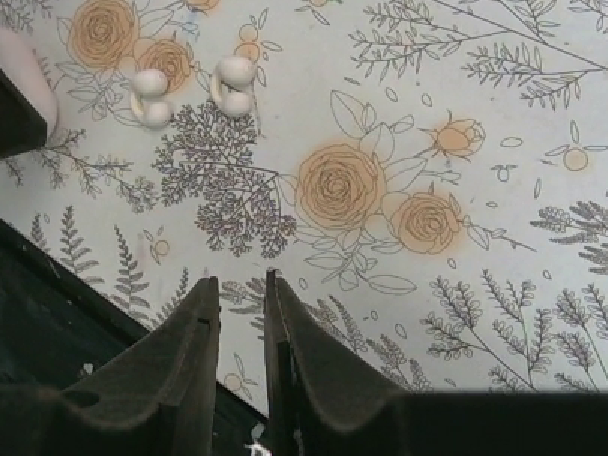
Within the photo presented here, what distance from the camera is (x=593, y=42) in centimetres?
25.2

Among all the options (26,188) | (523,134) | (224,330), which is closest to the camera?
(523,134)

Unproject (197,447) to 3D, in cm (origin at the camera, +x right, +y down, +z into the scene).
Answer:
(-1.9, 3.9, 10.3)

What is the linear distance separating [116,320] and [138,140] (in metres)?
0.092

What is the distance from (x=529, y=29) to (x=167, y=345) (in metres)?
0.223

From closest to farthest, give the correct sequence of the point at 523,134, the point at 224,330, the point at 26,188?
the point at 523,134
the point at 224,330
the point at 26,188

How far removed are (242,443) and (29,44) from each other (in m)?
0.234

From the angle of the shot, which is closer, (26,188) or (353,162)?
(353,162)

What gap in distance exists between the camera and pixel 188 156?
28.3cm

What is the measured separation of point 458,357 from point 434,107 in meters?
0.108

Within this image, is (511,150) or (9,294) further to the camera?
(9,294)

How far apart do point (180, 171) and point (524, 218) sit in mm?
156

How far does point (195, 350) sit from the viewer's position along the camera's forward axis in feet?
0.323

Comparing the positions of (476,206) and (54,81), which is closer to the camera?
(476,206)

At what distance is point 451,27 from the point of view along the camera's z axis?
262 mm

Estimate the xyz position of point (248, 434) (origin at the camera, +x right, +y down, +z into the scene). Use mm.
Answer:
(-27, 97, 278)

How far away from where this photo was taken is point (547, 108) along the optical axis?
254 millimetres

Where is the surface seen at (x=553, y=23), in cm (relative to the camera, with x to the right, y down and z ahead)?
(10.3, -8.6, 25.4)

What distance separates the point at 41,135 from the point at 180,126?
0.214 feet

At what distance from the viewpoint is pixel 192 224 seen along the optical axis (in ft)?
0.925

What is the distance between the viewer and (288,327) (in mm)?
109

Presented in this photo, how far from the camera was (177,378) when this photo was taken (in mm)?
84

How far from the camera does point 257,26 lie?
10.95 inches
